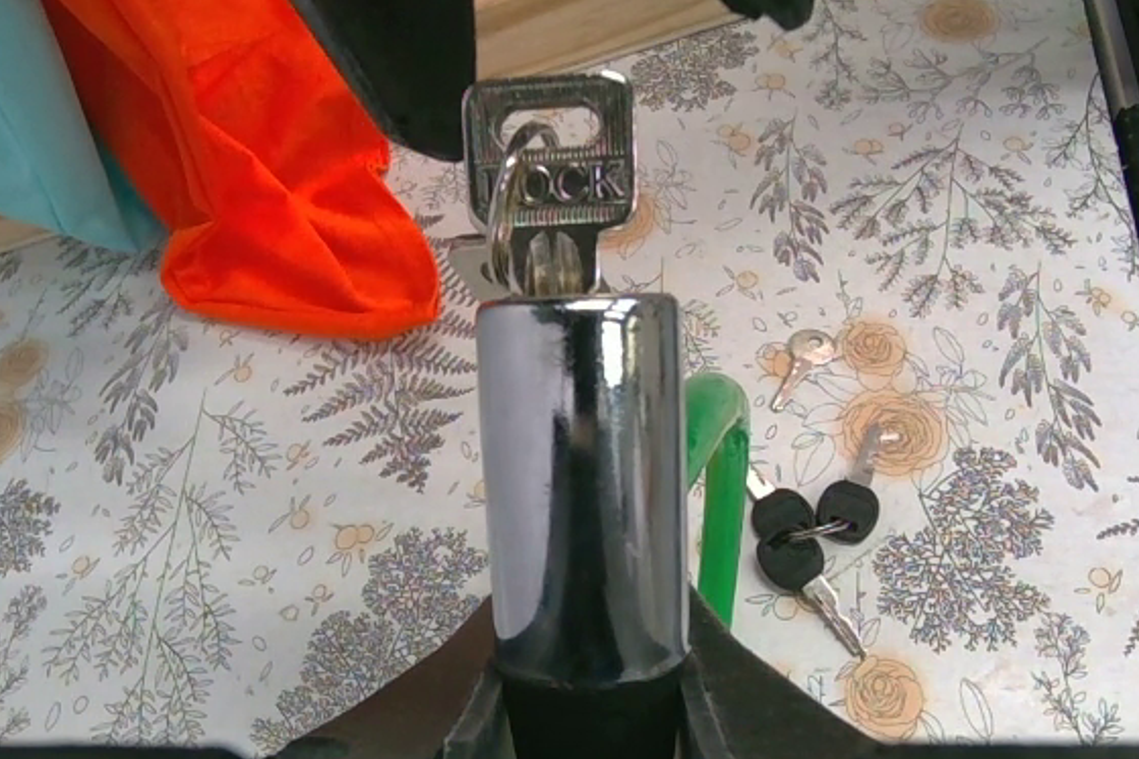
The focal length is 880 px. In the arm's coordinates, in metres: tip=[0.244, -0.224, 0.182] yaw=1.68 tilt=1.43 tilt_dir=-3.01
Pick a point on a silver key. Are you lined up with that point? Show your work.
Silver key: at (820, 595)
Going straight down, the gripper lands at: (599, 583)
Gap right in the picture: about 0.052 m
Gap up in the picture: about 0.069 m
Picture right, in the arm's axes = (cos(yaw), sin(yaw)) = (cos(1.68), sin(1.68)) = (-0.109, 0.994)
Picture up, in the arm's axes = (-sin(yaw), cos(yaw)) = (-0.994, -0.109)
Move = gap right * picture right + gap up * picture up = 0.052 * (-0.109, 0.994) + 0.069 * (-0.994, -0.109) = (-0.074, 0.044) m
Goal = tip + move = (0.244, -0.224) + (-0.074, 0.044) = (0.170, -0.180) m
Length of the move = sqrt((-0.074)^2 + 0.044^2) = 0.086 m
Lined up (within 0.02 m)? 0.086 >= 0.02, so no
